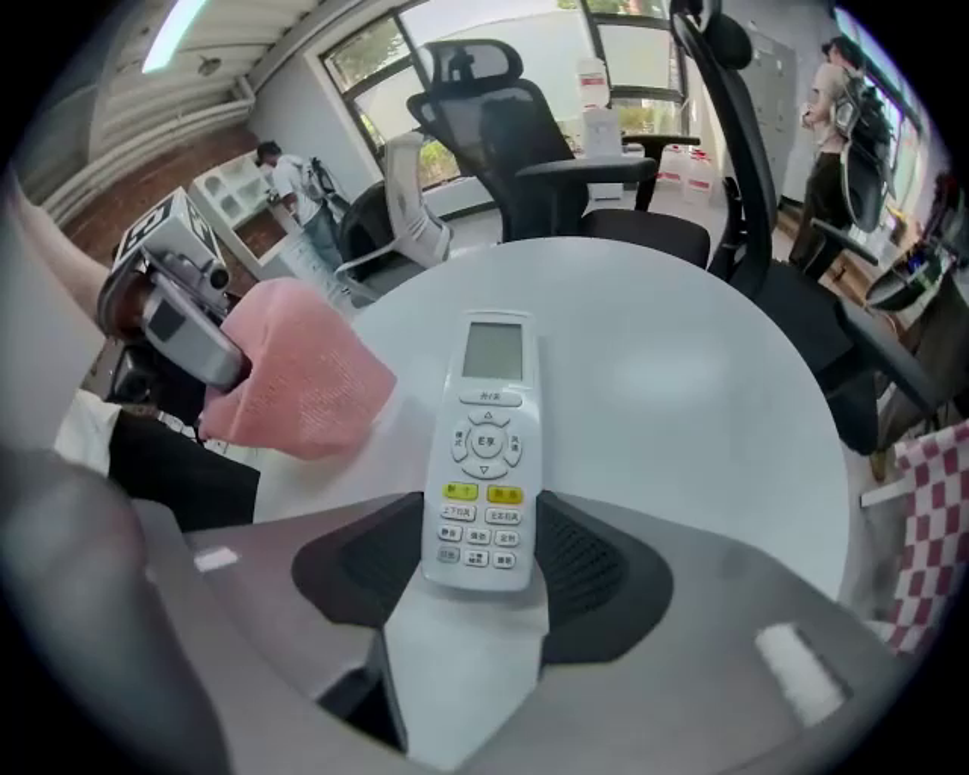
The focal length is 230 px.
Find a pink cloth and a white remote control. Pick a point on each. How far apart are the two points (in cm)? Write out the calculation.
Pink cloth: at (314, 391), depth: about 11.0 cm
White remote control: at (482, 488), depth: about 9.4 cm
Difference in the image plane: about 10.2 cm
Depth difference = 11.0 - 9.4 = 1.6 cm
Straight-line distance = sqrt(difference in the image plane^2 + depth difference^2) = sqrt(10.2^2 + 1.6^2) = 10.3 cm
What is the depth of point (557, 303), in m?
0.17
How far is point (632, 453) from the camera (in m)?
0.11
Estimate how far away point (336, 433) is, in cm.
12.7
